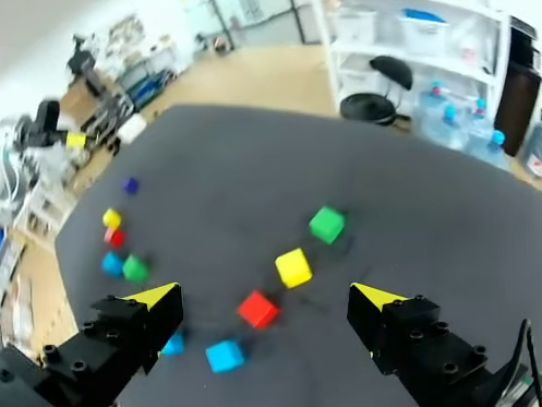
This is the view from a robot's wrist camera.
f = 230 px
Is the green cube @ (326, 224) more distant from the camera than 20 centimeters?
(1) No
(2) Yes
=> 2
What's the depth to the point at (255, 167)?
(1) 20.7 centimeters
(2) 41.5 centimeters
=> 2
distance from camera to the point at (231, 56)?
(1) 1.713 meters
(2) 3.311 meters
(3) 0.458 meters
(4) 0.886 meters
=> 2
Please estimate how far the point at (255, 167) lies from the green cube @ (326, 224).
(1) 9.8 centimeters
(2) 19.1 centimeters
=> 2
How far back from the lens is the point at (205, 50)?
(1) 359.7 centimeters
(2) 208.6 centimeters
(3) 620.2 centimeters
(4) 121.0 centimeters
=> 1
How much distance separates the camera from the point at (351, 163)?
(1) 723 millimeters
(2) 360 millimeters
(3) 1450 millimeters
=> 2
